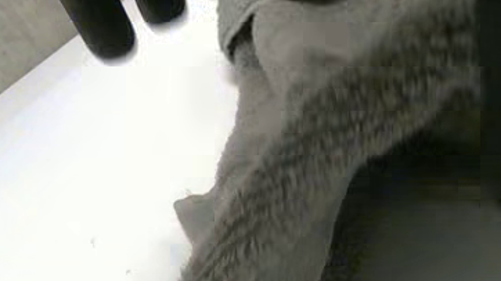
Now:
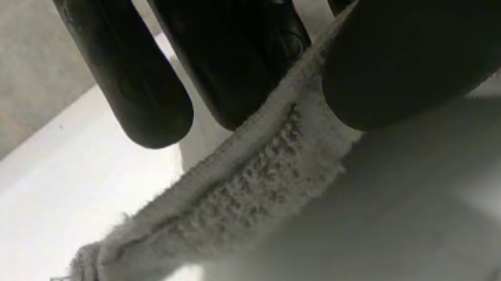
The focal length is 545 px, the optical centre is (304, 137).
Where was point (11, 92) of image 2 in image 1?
out of view
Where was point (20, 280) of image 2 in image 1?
out of view
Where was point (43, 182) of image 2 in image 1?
out of view
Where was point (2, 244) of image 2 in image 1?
out of view
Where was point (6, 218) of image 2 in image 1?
out of view
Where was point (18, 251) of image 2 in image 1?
out of view
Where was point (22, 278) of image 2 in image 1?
out of view
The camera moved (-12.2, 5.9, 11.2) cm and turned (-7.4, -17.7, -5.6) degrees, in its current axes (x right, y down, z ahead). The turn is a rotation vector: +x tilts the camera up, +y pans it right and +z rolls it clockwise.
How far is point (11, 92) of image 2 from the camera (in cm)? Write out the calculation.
Match in image 1: out of view, so can't triangulate
Depth: about 63.5 cm
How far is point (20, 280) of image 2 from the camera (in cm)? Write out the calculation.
Match in image 1: out of view, so can't triangulate
Depth: about 35.2 cm
